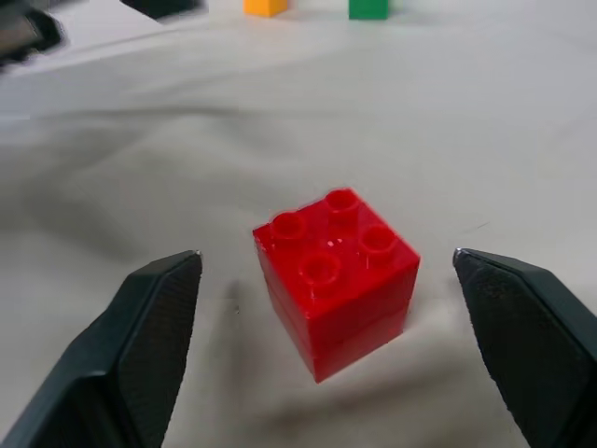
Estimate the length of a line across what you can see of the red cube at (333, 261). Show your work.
Actual span ~ 4.5 cm
Edges: (303, 207), (382, 345)
Span in pixels = sqrt((382 - 303)**2 + (345 - 207)**2) = 159 px
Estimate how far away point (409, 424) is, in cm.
9.1
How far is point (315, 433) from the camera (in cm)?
9.3
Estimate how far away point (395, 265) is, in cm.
8.6
